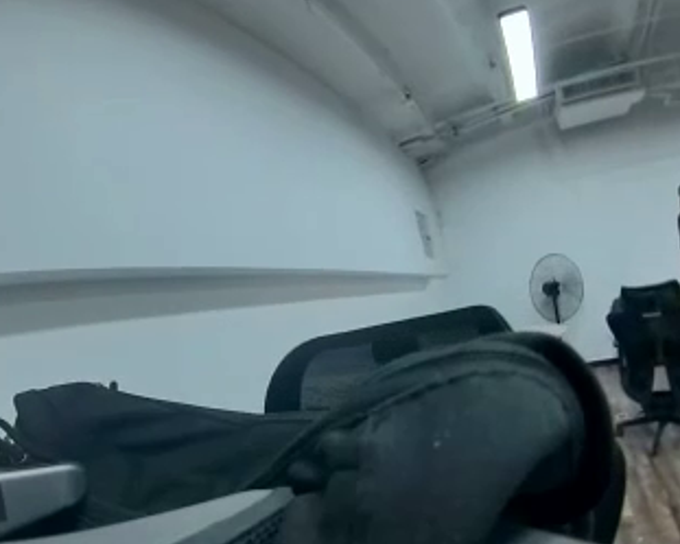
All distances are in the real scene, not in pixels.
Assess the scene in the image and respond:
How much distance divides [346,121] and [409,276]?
144.6 centimetres

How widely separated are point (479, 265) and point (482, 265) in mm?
26

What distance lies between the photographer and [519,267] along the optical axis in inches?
140.44

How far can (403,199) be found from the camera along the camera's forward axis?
10.797ft

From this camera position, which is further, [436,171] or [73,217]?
[436,171]

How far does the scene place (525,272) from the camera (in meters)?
3.52

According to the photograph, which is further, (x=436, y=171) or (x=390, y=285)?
(x=436, y=171)

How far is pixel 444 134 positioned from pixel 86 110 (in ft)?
11.23

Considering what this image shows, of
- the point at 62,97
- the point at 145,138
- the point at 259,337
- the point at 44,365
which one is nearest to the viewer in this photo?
the point at 44,365

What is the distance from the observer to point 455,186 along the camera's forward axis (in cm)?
400.1

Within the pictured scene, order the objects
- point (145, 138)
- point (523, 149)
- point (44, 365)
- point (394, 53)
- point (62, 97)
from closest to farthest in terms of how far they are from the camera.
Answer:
1. point (44, 365)
2. point (62, 97)
3. point (145, 138)
4. point (394, 53)
5. point (523, 149)

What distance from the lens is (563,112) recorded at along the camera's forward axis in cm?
303.4

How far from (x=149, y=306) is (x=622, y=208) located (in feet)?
14.10

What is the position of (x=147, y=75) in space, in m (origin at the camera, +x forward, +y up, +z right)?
(1.244, 0.883, -0.808)

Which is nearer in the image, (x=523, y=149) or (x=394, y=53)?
(x=394, y=53)

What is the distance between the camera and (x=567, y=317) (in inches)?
125.45

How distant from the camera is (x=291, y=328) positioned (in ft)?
5.58

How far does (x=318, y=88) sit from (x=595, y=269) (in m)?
3.28

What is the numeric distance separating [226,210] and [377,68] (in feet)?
5.67

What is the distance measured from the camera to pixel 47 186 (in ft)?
2.71

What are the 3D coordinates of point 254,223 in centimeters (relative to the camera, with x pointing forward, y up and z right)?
(152.9, 23.1, -39.5)

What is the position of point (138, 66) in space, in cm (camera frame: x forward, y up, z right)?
(121.9, 92.1, -84.1)

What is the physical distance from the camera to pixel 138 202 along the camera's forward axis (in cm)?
108.3
